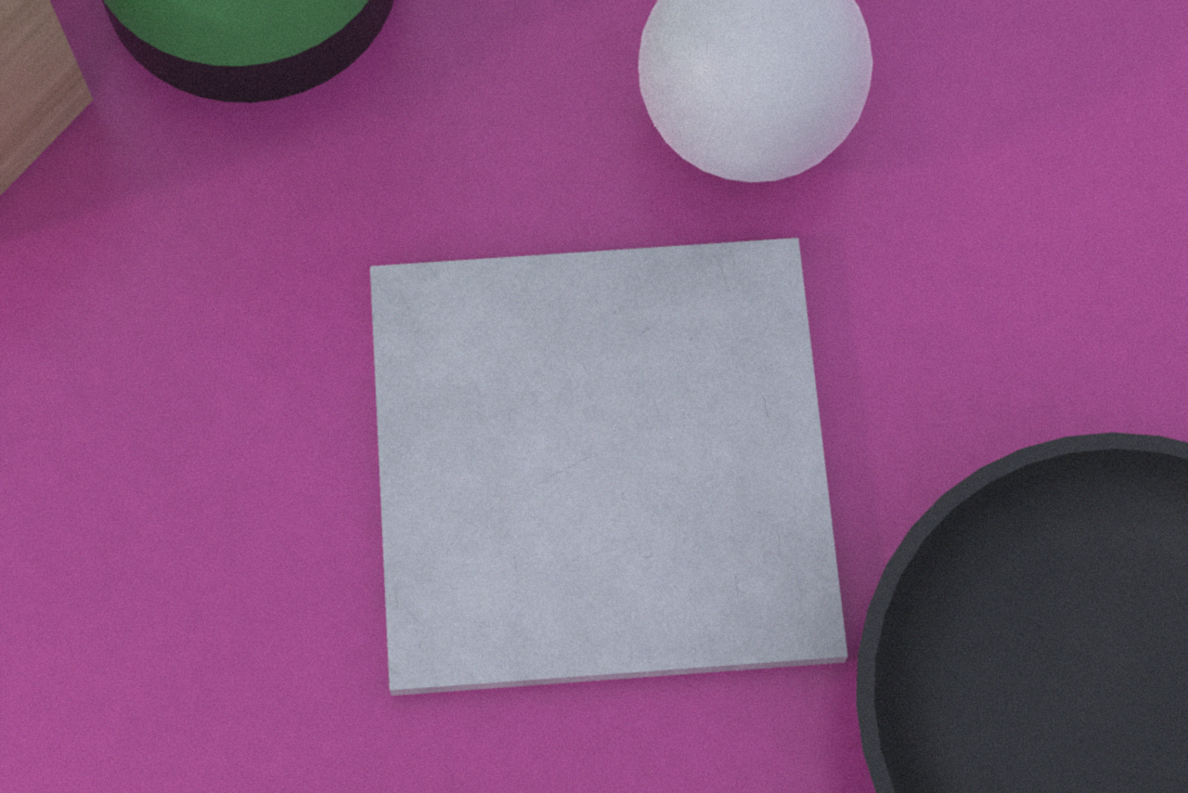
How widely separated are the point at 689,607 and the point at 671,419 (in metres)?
0.035

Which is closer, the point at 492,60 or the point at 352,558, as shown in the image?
the point at 352,558

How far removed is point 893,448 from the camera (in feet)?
1.322

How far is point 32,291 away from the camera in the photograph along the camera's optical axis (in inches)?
16.21

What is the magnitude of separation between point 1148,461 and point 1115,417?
2.4 centimetres

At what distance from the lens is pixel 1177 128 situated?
16.76 inches

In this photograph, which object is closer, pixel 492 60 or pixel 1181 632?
pixel 1181 632

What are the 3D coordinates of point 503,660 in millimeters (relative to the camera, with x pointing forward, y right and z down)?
(384, -16, 46)

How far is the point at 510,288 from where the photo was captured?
40.8cm

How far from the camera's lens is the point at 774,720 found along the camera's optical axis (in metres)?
0.386

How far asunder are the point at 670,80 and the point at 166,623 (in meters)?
0.131

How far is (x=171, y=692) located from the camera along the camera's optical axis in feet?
1.268

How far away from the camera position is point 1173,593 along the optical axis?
1.279 feet

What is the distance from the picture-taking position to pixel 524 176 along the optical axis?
1.381ft

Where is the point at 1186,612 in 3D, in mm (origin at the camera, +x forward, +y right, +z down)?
(389, 105, 38)

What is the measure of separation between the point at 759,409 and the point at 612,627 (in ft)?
0.160
